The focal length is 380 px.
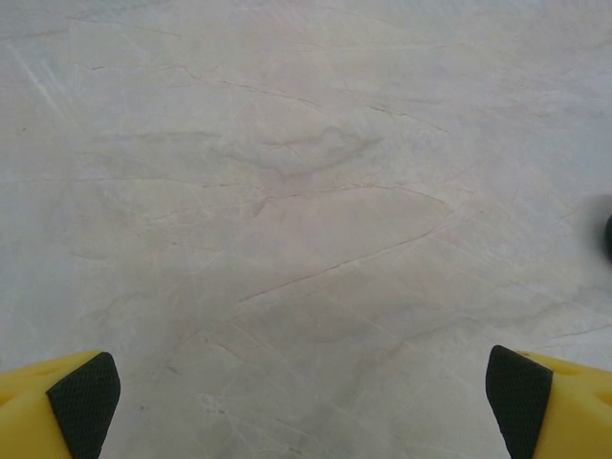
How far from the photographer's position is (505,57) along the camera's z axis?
0.266 meters

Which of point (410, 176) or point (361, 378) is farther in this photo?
point (410, 176)

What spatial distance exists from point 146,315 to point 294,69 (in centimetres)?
19.1

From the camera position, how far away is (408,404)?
0.149 meters

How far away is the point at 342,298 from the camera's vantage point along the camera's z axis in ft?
0.569

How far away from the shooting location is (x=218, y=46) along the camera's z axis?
28.2cm

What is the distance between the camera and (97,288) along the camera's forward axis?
179 mm

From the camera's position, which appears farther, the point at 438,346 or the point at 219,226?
the point at 219,226

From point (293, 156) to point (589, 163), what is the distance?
170mm

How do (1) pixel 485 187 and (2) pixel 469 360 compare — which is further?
(1) pixel 485 187

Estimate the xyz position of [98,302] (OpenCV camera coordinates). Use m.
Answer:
(-0.095, 0.034, 0.175)

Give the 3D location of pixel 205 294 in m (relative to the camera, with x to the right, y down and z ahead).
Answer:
(-0.045, 0.030, 0.176)

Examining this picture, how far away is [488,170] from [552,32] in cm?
16.0

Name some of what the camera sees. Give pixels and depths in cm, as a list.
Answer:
- disc [607, 237]: 18.0 cm

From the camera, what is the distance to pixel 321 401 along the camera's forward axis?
0.151 metres

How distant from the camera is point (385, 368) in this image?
15.6 centimetres

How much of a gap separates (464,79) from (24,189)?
0.284 metres

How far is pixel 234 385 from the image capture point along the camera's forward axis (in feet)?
0.507
